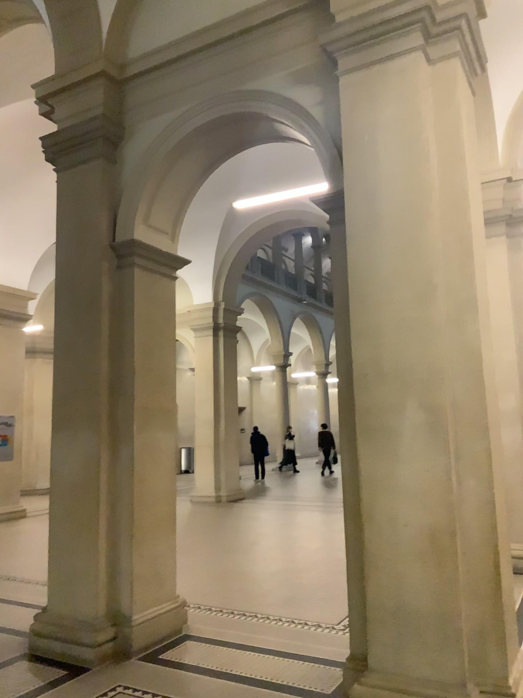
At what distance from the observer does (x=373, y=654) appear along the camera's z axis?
331 centimetres

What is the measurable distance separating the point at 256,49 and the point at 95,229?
75.0 inches

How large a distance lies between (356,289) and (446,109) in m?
1.26

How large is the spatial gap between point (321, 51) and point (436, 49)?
2.55 ft

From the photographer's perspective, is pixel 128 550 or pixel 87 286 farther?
pixel 87 286

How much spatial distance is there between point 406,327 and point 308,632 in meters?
2.55

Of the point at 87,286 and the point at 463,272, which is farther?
the point at 87,286

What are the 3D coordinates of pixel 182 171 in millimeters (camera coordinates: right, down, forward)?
(-662, -1442, 4949)

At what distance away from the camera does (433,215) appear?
11.6ft

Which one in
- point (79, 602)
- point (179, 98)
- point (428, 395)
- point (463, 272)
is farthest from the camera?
point (179, 98)

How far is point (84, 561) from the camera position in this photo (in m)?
4.45

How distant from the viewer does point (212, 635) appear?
445cm

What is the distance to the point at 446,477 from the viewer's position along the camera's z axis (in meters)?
3.20

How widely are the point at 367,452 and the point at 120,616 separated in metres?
2.33

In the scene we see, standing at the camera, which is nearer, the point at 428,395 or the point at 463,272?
the point at 428,395

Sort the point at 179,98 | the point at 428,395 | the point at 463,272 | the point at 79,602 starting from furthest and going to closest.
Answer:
1. the point at 179,98
2. the point at 79,602
3. the point at 463,272
4. the point at 428,395

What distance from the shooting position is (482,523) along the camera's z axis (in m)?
3.24

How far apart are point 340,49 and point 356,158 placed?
763 mm

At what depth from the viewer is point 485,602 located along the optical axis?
3184mm

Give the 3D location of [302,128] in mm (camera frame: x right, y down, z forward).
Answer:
(299, -1520, 4148)

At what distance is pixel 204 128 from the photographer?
4633mm

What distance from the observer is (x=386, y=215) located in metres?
3.54

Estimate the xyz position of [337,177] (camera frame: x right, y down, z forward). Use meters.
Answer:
(0.50, -1.05, 3.74)
